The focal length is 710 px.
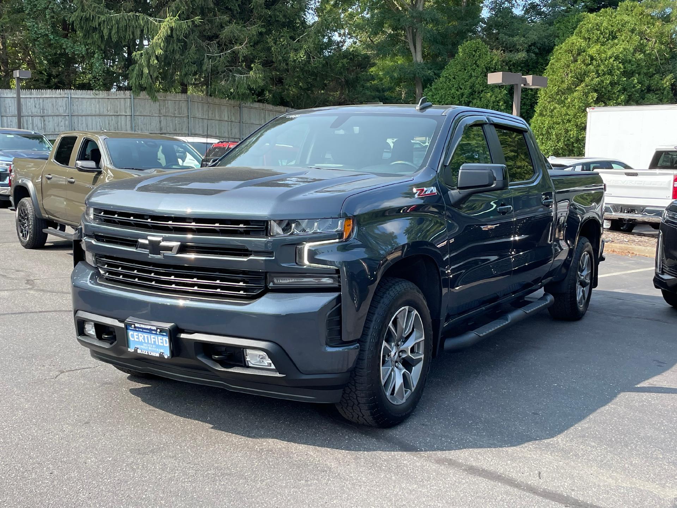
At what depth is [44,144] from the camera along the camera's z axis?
17.1 meters

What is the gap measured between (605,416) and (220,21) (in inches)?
1212

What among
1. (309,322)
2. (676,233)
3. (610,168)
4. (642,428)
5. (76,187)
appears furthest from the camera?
(610,168)

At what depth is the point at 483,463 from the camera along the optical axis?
3688 millimetres

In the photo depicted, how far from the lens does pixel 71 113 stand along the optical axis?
29.0 metres

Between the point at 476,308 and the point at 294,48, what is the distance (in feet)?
95.4

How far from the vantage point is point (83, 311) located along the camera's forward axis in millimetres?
4098

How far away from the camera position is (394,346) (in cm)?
411

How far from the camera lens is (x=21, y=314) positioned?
661cm

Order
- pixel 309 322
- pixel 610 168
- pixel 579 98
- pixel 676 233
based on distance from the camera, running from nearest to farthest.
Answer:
pixel 309 322, pixel 676 233, pixel 610 168, pixel 579 98

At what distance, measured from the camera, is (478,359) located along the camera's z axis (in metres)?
5.65

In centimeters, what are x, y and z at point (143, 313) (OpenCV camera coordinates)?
(-104, 32, 379)

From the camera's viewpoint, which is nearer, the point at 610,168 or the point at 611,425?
the point at 611,425

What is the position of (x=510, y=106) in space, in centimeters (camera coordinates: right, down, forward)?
(944, -809, 3900)

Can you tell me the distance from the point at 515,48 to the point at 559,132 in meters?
10.6

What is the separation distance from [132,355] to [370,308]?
1.33 m

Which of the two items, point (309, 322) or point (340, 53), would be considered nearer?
point (309, 322)

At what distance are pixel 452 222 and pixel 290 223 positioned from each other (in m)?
1.38

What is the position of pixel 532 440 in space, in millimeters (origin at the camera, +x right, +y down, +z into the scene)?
(1098, 1052, 4023)

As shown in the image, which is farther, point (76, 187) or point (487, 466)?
point (76, 187)

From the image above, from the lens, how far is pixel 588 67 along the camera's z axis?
3172 cm

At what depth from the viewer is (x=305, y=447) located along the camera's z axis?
3.83 meters

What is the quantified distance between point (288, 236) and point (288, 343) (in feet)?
1.75
